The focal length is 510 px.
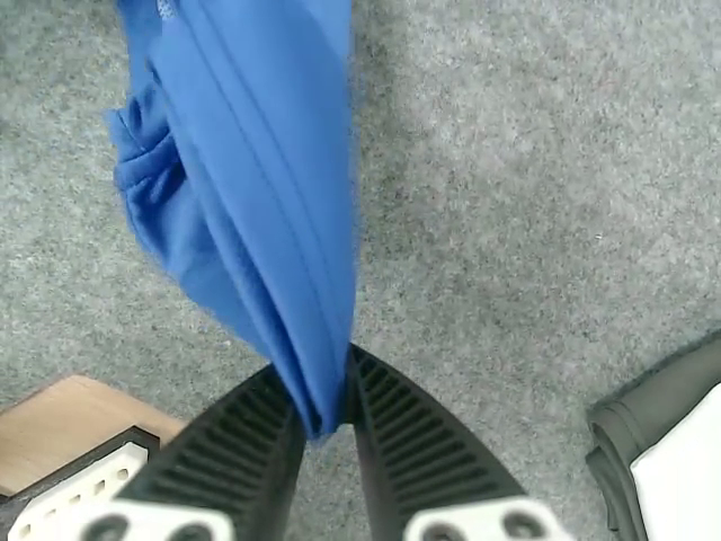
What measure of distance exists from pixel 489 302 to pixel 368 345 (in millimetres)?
70

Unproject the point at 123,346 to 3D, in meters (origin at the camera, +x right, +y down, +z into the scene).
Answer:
(-0.112, 0.034, 0.231)

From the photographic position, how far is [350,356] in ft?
0.424

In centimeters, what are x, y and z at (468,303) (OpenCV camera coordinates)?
(5.2, 1.7, 27.0)

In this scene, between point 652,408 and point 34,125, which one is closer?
point 34,125

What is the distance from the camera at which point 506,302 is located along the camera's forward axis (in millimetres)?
275

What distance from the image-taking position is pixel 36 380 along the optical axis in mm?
223

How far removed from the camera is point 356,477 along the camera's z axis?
254 mm

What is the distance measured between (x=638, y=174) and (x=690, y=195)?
0.125ft

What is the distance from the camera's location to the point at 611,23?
0.279 m

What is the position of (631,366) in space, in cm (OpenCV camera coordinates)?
(15.1, 5.6, 29.6)

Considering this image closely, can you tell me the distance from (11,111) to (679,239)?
1.136ft

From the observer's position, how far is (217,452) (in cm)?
9.1

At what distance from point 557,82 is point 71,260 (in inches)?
10.06

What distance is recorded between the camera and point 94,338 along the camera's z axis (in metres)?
0.228

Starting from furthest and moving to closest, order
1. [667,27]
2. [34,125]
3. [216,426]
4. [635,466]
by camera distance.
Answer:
1. [667,27]
2. [635,466]
3. [34,125]
4. [216,426]

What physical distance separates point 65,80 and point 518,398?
10.59 inches

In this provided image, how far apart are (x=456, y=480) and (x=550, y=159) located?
22.6 centimetres

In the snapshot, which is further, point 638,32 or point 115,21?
point 638,32

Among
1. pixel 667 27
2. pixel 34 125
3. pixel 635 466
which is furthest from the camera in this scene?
pixel 667 27

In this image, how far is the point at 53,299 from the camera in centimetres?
22.4

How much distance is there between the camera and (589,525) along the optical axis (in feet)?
0.973
